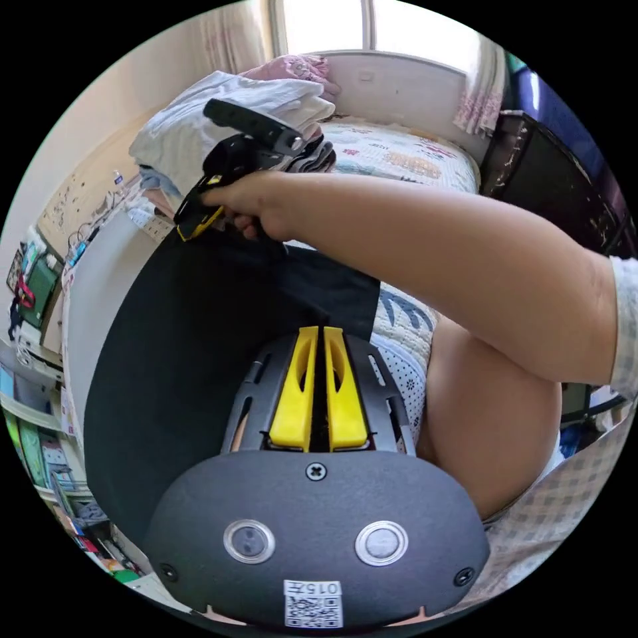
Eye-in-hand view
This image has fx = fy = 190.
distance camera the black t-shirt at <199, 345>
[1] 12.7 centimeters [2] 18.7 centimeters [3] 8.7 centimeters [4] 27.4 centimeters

2

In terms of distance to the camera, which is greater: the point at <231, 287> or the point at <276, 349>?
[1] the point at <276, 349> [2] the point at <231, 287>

2

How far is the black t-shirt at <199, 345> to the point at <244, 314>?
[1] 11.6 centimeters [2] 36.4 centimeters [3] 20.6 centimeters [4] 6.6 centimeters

4

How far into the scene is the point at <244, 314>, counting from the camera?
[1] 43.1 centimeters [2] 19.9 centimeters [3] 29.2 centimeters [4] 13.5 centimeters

2

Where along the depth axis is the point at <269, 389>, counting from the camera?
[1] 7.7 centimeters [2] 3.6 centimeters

1

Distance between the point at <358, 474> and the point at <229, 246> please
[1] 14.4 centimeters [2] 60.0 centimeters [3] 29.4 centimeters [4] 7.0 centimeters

3

